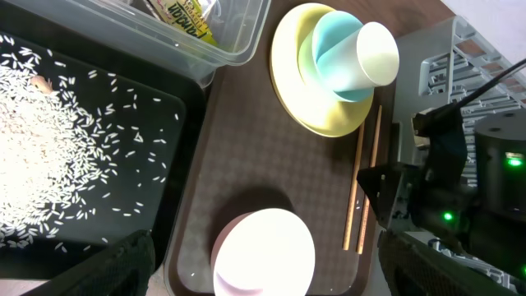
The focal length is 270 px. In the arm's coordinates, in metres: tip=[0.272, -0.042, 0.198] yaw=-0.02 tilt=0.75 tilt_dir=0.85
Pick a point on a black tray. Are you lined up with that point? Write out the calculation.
Black tray: at (37, 262)
Where the gripper would land if lowered vertically: (161, 196)
Error right in the image ≈ -0.095 m
Error up in the image ≈ -0.050 m
Image right, in the arm's axes = (cos(yaw), sin(yaw)) = (cos(-0.02), sin(-0.02)) = (1.000, -0.020)
Image up, in the arm's axes = (-sin(yaw), cos(yaw)) = (0.020, 1.000)
Move = error right × image right + error up × image up = -0.095 × (1.000, -0.020) + (-0.050) × (0.020, 1.000) = (-0.096, -0.048) m
Target = tip + move = (0.272, -0.042) + (-0.096, -0.048) = (0.176, -0.090) m
Distance to move = √((-0.096)² + (-0.048)²) = 0.107 m
Lined up (within 0.02 m)? 0.107 ≥ 0.02, so no
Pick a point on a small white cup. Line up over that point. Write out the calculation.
Small white cup: at (358, 64)
Where the gripper would land if lowered vertically: (161, 196)
Error right in the image ≈ 0.186 m
Error up in the image ≈ 0.147 m
Image right, in the arm's axes = (cos(yaw), sin(yaw)) = (cos(-0.02), sin(-0.02)) = (1.000, -0.020)
Image up, in the arm's axes = (-sin(yaw), cos(yaw)) = (0.020, 1.000)
Move = error right × image right + error up × image up = 0.186 × (1.000, -0.020) + 0.147 × (0.020, 1.000) = (0.189, 0.143) m
Target = tip + move = (0.272, -0.042) + (0.189, 0.143) = (0.461, 0.101) m
Distance to move = √(0.189² + 0.143²) = 0.237 m
Lined up before moving (within 0.02 m)? 0.237 ≥ 0.02, so no
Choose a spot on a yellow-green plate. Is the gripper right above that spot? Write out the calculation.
Yellow-green plate: at (331, 117)
Where the gripper would land if lowered vertically: (161, 196)
Error right in the image ≈ 0.226 m
Error up in the image ≈ 0.105 m
Image right, in the arm's axes = (cos(yaw), sin(yaw)) = (cos(-0.02), sin(-0.02)) = (1.000, -0.020)
Image up, in the arm's axes = (-sin(yaw), cos(yaw)) = (0.020, 1.000)
Move = error right × image right + error up × image up = 0.226 × (1.000, -0.020) + 0.105 × (0.020, 1.000) = (0.228, 0.100) m
Target = tip + move = (0.272, -0.042) + (0.228, 0.100) = (0.500, 0.058) m
Distance to move = √(0.228² + 0.100²) = 0.249 m
Lined up (within 0.02 m)? 0.249 ≥ 0.02, so no
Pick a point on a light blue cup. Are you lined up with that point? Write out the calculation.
Light blue cup: at (339, 24)
Where the gripper would land if lowered vertically: (161, 196)
Error right in the image ≈ 0.207 m
Error up in the image ≈ 0.223 m
Image right, in the arm's axes = (cos(yaw), sin(yaw)) = (cos(-0.02), sin(-0.02)) = (1.000, -0.020)
Image up, in the arm's axes = (-sin(yaw), cos(yaw)) = (0.020, 1.000)
Move = error right × image right + error up × image up = 0.207 × (1.000, -0.020) + 0.223 × (0.020, 1.000) = (0.211, 0.219) m
Target = tip + move = (0.272, -0.042) + (0.211, 0.219) = (0.483, 0.177) m
Distance to move = √(0.211² + 0.219²) = 0.304 m
Lined up (within 0.02 m)? 0.304 ≥ 0.02, so no
